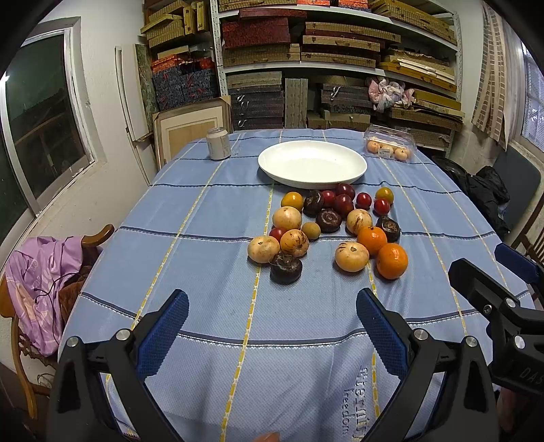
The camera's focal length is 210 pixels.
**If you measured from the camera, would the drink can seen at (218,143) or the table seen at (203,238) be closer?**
table

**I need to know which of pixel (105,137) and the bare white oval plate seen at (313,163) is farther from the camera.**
pixel (105,137)

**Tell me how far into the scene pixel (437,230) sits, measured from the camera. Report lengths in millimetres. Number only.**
316

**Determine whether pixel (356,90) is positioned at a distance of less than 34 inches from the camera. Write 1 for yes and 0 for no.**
0

